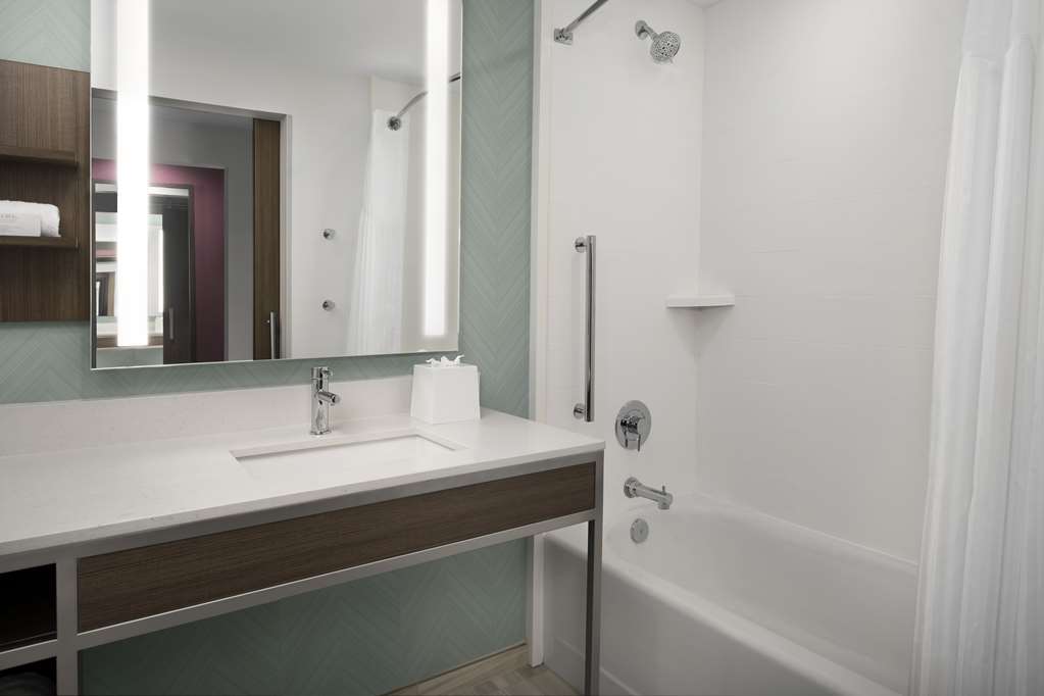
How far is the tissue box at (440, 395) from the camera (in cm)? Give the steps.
Endpoints: (411, 390), (479, 390)
Actual size: about 18.1 cm
Size in pixels = 479 - 411 = 68 px
Focal length: about 640 px
Depth = focal length * actual size / size in pixels = 640 * 18.1 / 68 = 170.4 cm
